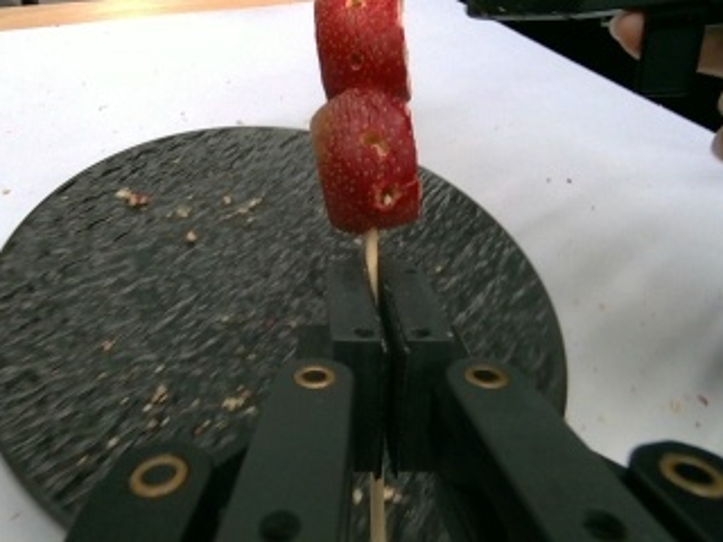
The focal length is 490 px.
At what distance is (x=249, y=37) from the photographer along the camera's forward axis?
14.85 inches

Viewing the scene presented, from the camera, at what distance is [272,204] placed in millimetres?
229

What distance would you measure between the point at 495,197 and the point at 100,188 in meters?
0.210

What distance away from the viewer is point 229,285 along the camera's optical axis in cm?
19.2

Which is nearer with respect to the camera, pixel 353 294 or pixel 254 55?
pixel 353 294

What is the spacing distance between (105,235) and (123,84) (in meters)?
0.157

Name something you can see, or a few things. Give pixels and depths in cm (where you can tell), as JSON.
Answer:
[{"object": "lowest slice", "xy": [367, 159], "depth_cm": 9.1}, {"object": "stick", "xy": [369, 249]}, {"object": "plate", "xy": [123, 294], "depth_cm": 17.4}]

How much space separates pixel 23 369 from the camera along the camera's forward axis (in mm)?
139

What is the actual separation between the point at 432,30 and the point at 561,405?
0.402m

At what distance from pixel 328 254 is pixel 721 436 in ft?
0.569

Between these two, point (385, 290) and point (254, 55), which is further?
point (254, 55)

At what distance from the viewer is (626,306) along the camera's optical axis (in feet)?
0.815

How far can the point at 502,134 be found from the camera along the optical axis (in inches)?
13.72

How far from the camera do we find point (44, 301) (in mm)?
158

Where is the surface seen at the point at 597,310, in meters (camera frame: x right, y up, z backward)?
(0.112, -0.019, -0.242)

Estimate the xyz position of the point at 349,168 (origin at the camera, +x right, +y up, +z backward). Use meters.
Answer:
(-0.002, 0.019, -0.091)

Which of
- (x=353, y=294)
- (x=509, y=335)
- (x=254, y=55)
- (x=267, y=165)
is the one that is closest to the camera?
(x=353, y=294)

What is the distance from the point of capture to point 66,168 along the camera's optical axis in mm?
232
